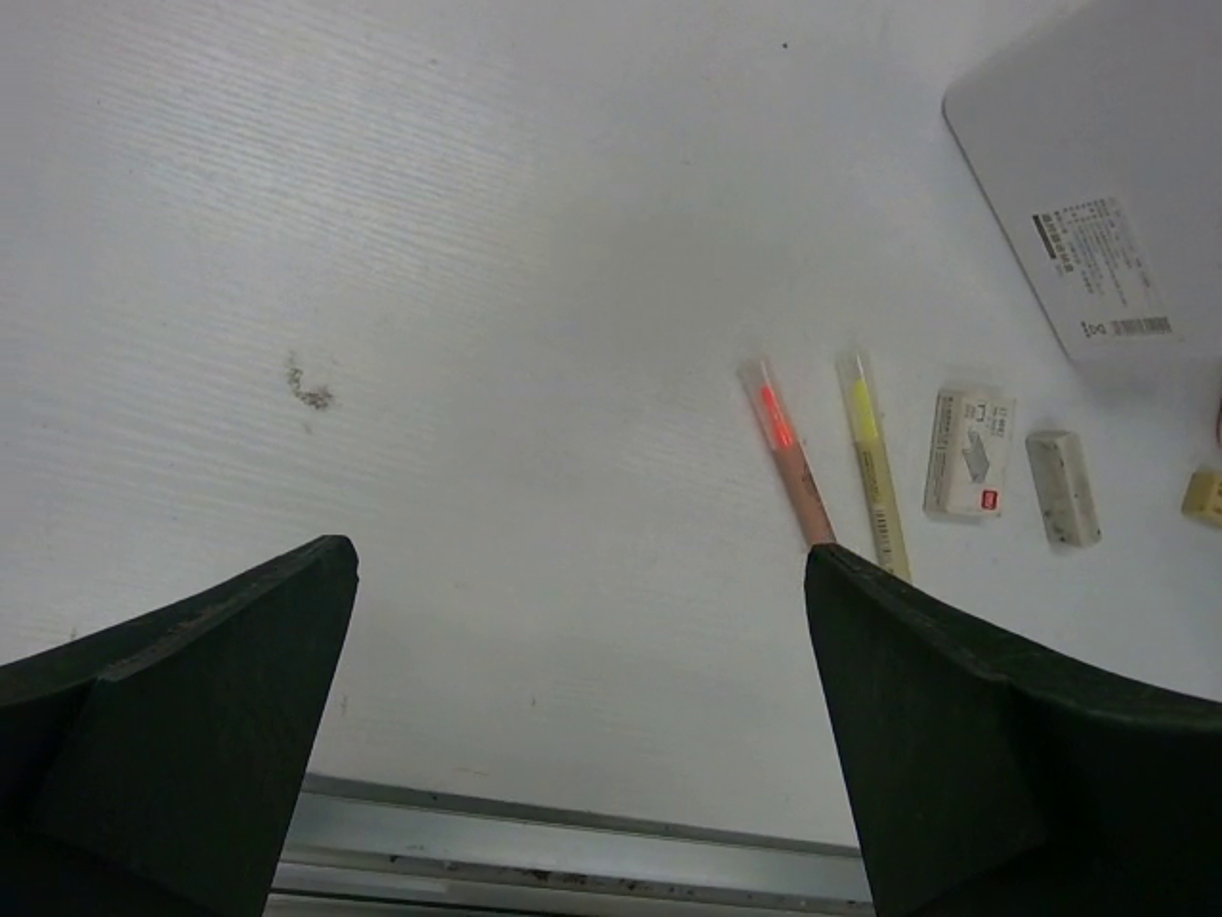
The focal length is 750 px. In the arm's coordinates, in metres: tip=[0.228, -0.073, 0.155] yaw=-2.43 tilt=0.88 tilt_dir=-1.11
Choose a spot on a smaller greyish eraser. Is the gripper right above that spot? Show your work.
Smaller greyish eraser: pixel (1064, 488)
Where the gripper would land: (485, 498)
Error right in the image ≈ 0.257 m
Error up in the image ≈ 0.001 m
Image right, in the arm's axes = (cos(yaw), sin(yaw)) = (cos(-2.43), sin(-2.43)) = (-0.757, -0.653)
Image up, in the arm's axes = (-sin(yaw), cos(yaw)) = (0.653, -0.757)
Move = error right × image right + error up × image up = 0.257 × (-0.757, -0.653) + 0.001 × (0.653, -0.757) = (-0.194, -0.169) m
Target = tip + move = (0.228, -0.073) + (-0.194, -0.169) = (0.034, -0.242) m
Distance to move = √((-0.194)² + (-0.169)²) = 0.257 m
Lined up (within 0.02 m)? 0.257 ≥ 0.02, so no
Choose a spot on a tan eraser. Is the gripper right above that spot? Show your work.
Tan eraser: pixel (1203, 497)
Where the gripper would land: (485, 498)
Error right in the image ≈ 0.351 m
Error up in the image ≈ -0.005 m
Image right, in the arm's axes = (cos(yaw), sin(yaw)) = (cos(-2.43), sin(-2.43)) = (-0.757, -0.653)
Image up, in the arm's axes = (-sin(yaw), cos(yaw)) = (0.653, -0.757)
Move = error right × image right + error up × image up = 0.351 × (-0.757, -0.653) + (-0.005) × (0.653, -0.757) = (-0.269, -0.225) m
Target = tip + move = (0.228, -0.073) + (-0.269, -0.225) = (-0.041, -0.298) m
Distance to move = √((-0.269)² + (-0.225)²) = 0.351 m
Lined up (within 0.02 m)? 0.351 ≥ 0.02, so no
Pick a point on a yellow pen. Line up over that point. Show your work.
Yellow pen: pixel (873, 465)
Where the gripper would land: (485, 498)
Error right in the image ≈ 0.164 m
Error up in the image ≈ 0.011 m
Image right, in the arm's axes = (cos(yaw), sin(yaw)) = (cos(-2.43), sin(-2.43)) = (-0.757, -0.653)
Image up, in the arm's axes = (-sin(yaw), cos(yaw)) = (0.653, -0.757)
Move = error right × image right + error up × image up = 0.164 × (-0.757, -0.653) + 0.011 × (0.653, -0.757) = (-0.117, -0.115) m
Target = tip + move = (0.228, -0.073) + (-0.117, -0.115) = (0.111, -0.188) m
Distance to move = √((-0.117)² + (-0.115)²) = 0.164 m
Lined up before the move (within 0.02 m)? 0.164 ≥ 0.02, so no
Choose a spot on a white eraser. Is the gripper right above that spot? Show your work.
White eraser: pixel (972, 453)
Where the gripper would land: (485, 498)
Error right in the image ≈ 0.207 m
Error up in the image ≈ 0.017 m
Image right, in the arm's axes = (cos(yaw), sin(yaw)) = (cos(-2.43), sin(-2.43)) = (-0.757, -0.653)
Image up, in the arm's axes = (-sin(yaw), cos(yaw)) = (0.653, -0.757)
Move = error right × image right + error up × image up = 0.207 × (-0.757, -0.653) + 0.017 × (0.653, -0.757) = (-0.146, -0.148) m
Target = tip + move = (0.228, -0.073) + (-0.146, -0.148) = (0.082, -0.221) m
Distance to move = √((-0.146)² + (-0.148)²) = 0.208 m
Lined up (within 0.02 m)? 0.208 ≥ 0.02, so no
